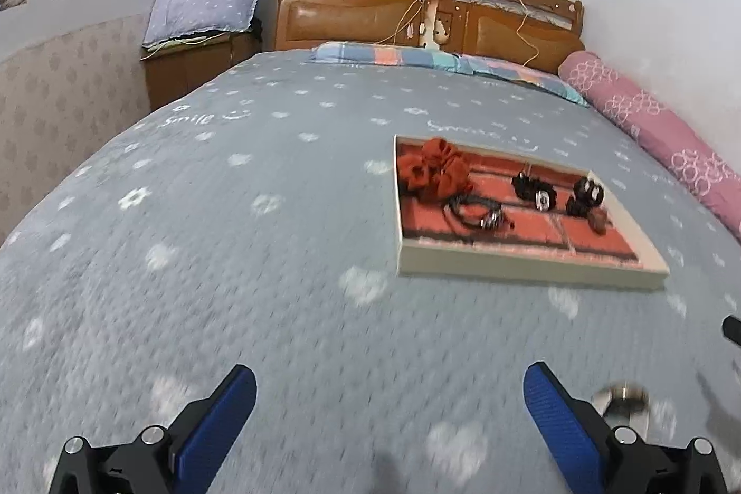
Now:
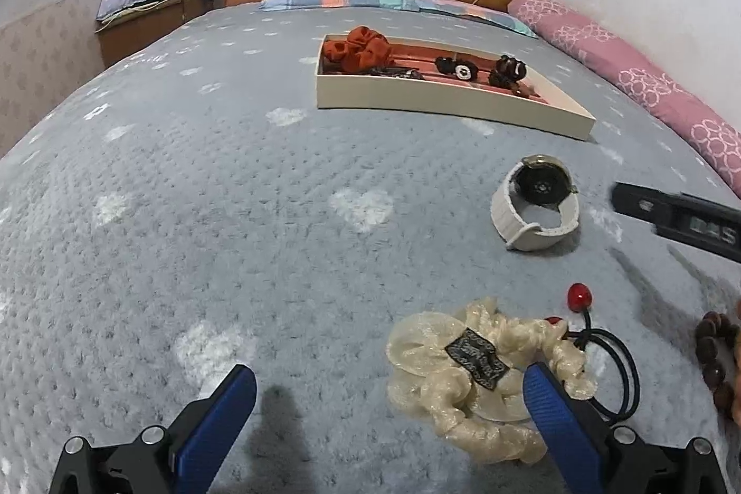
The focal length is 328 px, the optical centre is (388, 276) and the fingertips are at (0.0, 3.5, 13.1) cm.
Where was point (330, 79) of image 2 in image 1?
[417, 249]
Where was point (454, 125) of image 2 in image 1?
[541, 305]
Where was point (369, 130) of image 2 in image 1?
[458, 321]
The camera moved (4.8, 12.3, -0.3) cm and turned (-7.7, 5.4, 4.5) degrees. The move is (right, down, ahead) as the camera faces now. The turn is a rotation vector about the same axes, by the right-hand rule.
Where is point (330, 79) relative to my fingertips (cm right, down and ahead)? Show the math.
Match in image 1: (417, 249)
Lens distortion: too large to triangulate
Depth by eye ≈ 25.9 cm
Right of the camera ≈ -5.4 cm
Down from the camera ≈ -18.1 cm
Offset = (right, down, depth) - fingertips = (-5.4, -18.1, 25.9) - (0.0, 3.5, 13.1) = (-5.4, -21.6, 12.8) cm
Between the fingers? no
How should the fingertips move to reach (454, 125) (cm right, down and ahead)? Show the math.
Match in image 1: (541, 305)
Lens distortion: too large to triangulate
Depth by eye ≈ 28.6 cm
Right of the camera ≈ 6.4 cm
Down from the camera ≈ -14.5 cm
Offset = (right, down, depth) - fingertips = (6.4, -14.5, 28.6) - (0.0, 3.5, 13.1) = (6.4, -18.0, 15.5) cm
Between the fingers? no
